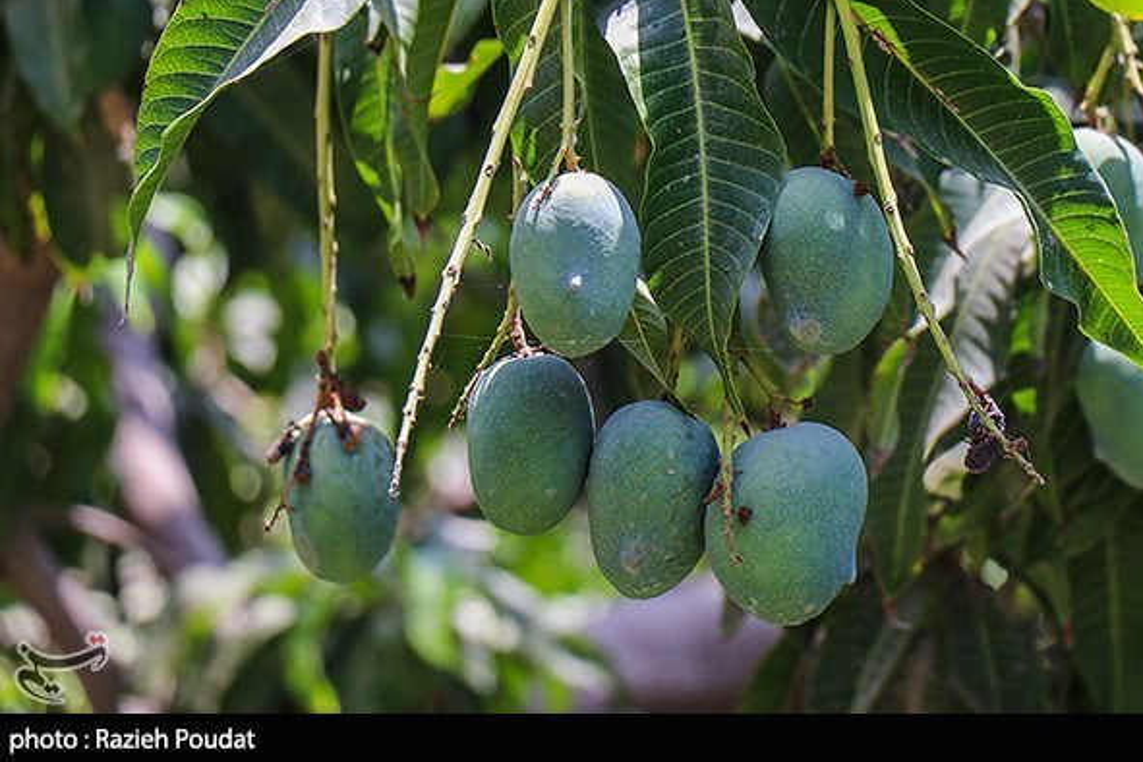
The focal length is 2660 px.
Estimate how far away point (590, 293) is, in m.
0.942
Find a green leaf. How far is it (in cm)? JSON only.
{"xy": [689, 93], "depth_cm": 103.3}
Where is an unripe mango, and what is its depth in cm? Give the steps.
Pixel: (790, 523)
Edges: (762, 619), (817, 424)
Size in pixels = √((817 − 762)² + (619 − 424)²) = 203 px
Real size ≈ 7.4 cm
Distance from the camera = focal length × real size ÷ size in pixels = 2660 × 7.4 ÷ 203 = 97.0 cm
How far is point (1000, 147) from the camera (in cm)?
107.9
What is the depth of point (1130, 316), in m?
1.049
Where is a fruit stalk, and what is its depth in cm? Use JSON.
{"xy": [519, 84], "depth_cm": 94.4}
